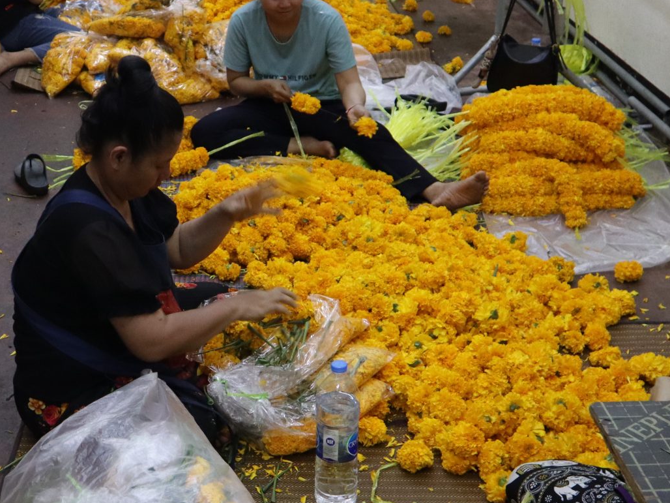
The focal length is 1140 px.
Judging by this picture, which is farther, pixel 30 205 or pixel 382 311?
pixel 30 205

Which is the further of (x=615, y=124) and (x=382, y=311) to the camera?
(x=615, y=124)

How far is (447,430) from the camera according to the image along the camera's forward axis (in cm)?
317

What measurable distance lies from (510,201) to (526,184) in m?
0.09

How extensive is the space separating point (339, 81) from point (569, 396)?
6.96 ft

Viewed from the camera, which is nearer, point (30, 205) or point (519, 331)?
point (519, 331)

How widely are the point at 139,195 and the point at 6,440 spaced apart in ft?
3.06

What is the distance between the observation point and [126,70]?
8.78 feet

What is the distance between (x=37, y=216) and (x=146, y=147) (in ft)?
6.94

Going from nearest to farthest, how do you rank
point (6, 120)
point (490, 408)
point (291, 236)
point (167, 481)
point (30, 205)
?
point (167, 481) → point (490, 408) → point (291, 236) → point (30, 205) → point (6, 120)

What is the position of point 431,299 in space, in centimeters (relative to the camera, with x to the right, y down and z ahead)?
(29, 15, 365)

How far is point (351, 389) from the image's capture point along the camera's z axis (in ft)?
10.9

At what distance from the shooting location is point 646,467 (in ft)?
6.25

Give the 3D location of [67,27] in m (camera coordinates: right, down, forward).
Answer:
(-1.53, -1.29, 6.38)

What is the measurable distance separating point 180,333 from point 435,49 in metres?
4.35

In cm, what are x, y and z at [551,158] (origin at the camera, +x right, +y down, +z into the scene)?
(85, -37, 470)

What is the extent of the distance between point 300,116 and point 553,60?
4.30 ft

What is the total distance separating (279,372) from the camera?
10.7 feet

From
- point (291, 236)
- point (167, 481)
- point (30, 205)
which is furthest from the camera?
point (30, 205)

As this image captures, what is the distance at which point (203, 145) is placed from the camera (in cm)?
500

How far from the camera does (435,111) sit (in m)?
5.61

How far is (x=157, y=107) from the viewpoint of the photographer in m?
2.70

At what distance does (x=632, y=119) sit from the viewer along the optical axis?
5482 mm
